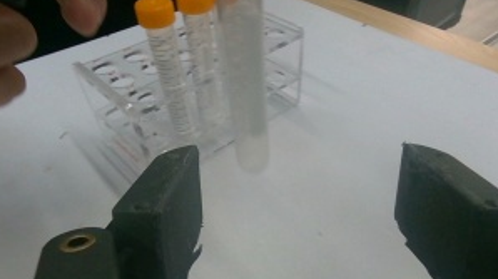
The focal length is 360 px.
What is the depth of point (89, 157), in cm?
29.0
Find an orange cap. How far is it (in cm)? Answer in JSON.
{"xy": [154, 10], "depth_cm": 19.8}
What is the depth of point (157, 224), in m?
0.071
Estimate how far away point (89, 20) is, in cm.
13.5
